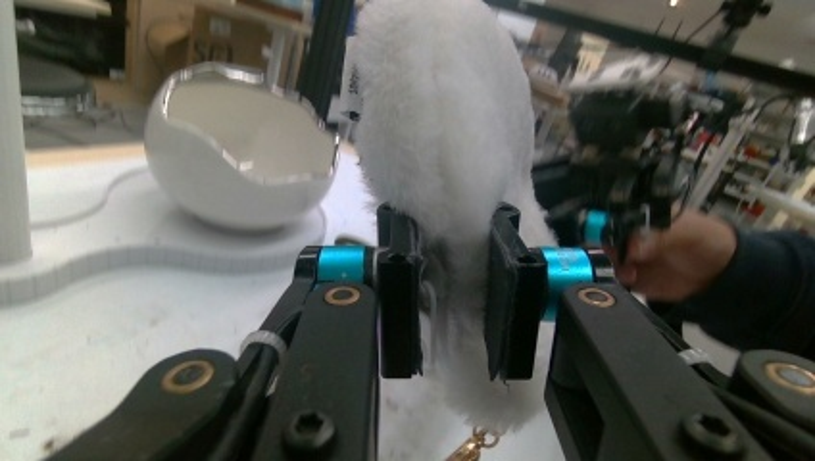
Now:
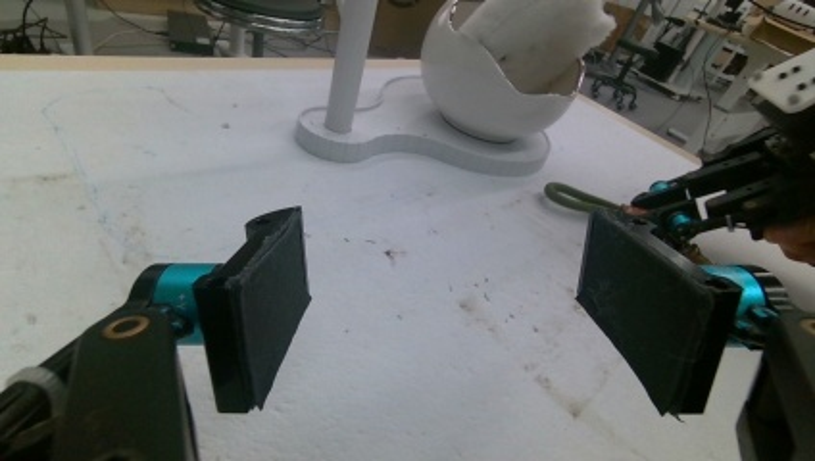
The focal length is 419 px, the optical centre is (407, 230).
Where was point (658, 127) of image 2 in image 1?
hidden
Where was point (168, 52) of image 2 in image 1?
out of view
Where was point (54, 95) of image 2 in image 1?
out of view
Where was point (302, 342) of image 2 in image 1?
out of view
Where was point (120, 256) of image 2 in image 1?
out of view
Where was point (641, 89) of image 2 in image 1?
hidden
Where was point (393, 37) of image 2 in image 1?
hidden
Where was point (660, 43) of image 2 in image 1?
hidden
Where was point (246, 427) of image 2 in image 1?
out of view
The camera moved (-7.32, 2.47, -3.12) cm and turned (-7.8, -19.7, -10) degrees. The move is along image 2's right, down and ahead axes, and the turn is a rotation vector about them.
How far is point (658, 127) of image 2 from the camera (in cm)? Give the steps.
Match in image 1: hidden, so can't triangulate
Depth ≈ 310.8 cm
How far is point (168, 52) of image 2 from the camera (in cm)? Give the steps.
Match in image 1: out of view, so can't triangulate
Depth ≈ 183.8 cm
